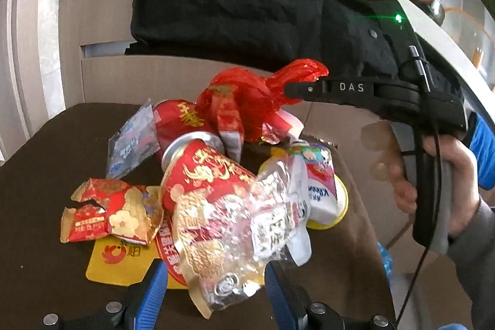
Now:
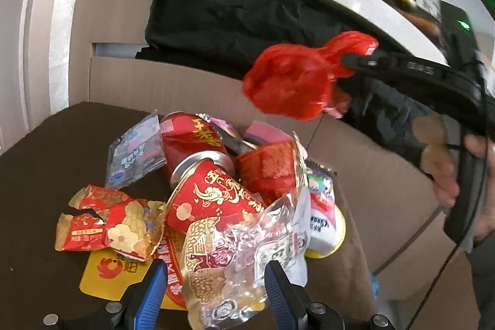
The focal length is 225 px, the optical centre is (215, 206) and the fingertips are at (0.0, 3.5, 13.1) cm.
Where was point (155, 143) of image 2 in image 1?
[149, 131]
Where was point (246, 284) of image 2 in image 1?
[246, 257]
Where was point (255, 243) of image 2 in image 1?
[249, 214]
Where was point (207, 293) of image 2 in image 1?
[205, 267]
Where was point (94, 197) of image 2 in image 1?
[94, 188]
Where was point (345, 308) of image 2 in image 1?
[356, 283]
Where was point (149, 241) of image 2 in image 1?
[150, 224]
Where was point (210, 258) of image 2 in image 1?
[204, 231]
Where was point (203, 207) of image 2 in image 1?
[194, 186]
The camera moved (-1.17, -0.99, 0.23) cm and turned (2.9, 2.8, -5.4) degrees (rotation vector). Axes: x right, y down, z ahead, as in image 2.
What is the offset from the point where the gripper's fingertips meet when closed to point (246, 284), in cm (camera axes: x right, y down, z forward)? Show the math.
Same point in image 1: (246, 257)
Lens distortion: too large to triangulate
Depth by eye ≈ 14.3 cm
Right of the camera ≈ 2.1 cm
Down from the camera ≈ 5.2 cm
From the fingertips = (right, down, depth) - fingertips = (2.1, 5.2, 14.3) - (0.0, 3.5, 13.1) = (2.1, 1.7, 1.2) cm
Between the fingers? no
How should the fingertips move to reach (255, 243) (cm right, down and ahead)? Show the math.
Same point in image 1: (249, 214)
Lens distortion: too large to triangulate
Depth by eye ≈ 13.7 cm
Right of the camera = (x - centre x) · depth / focal length = (255 - 215) · 13.7 / 225 = 2.4 cm
Down from the camera = (y - centre y) · depth / focal length = (243 - 206) · 13.7 / 225 = 2.3 cm
From the fingertips = (right, down, depth) - fingertips = (2.4, 2.3, 13.7) - (0.0, 3.5, 13.1) = (2.4, -1.2, 0.6) cm
Between the fingers? maybe
